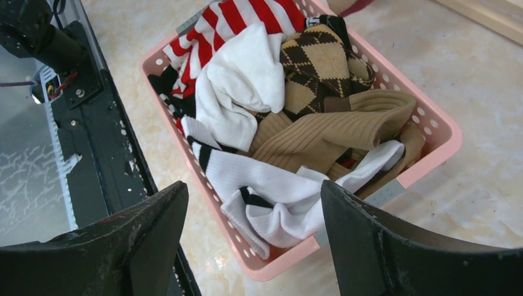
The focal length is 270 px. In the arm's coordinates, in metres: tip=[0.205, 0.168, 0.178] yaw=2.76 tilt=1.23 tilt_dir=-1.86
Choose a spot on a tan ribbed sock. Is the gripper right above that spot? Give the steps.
Tan ribbed sock: pixel (314, 140)
Spot straight below the gripper: (287, 212)
Gap right in the picture ≈ 0.031 m
Gap up in the picture ≈ 0.062 m
Picture right, in the arm's axes = (cos(yaw), sin(yaw)) = (cos(2.76), sin(2.76)) = (-0.928, 0.372)
Picture up, in the arm's axes = (-sin(yaw), cos(yaw)) = (-0.372, -0.928)
Move = gap right × picture right + gap up × picture up = 0.031 × (-0.928, 0.372) + 0.062 × (-0.372, -0.928) = (-0.052, -0.046) m
Goal = tip + move = (0.205, 0.168) + (-0.052, -0.046) = (0.153, 0.122) m
Length of the move = √((-0.052)² + (-0.046)²) = 0.069 m
Lined up (within 0.02 m)? 0.069 ≥ 0.02, so no
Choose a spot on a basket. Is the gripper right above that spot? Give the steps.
Basket: pixel (438, 126)
Spot straight below the gripper: (287, 212)
Gap right in the picture ≈ 0.132 m
Gap up in the picture ≈ 0.061 m
Picture right, in the arm's axes = (cos(yaw), sin(yaw)) = (cos(2.76), sin(2.76)) = (-0.928, 0.372)
Picture up, in the arm's axes = (-sin(yaw), cos(yaw)) = (-0.372, -0.928)
Move = gap right × picture right + gap up × picture up = 0.132 × (-0.928, 0.372) + 0.061 × (-0.372, -0.928) = (-0.145, -0.008) m
Goal = tip + move = (0.205, 0.168) + (-0.145, -0.008) = (0.060, 0.160) m
Length of the move = √((-0.145)² + (-0.008)²) = 0.145 m
Lined up (within 0.02 m)? 0.145 ≥ 0.02, so no
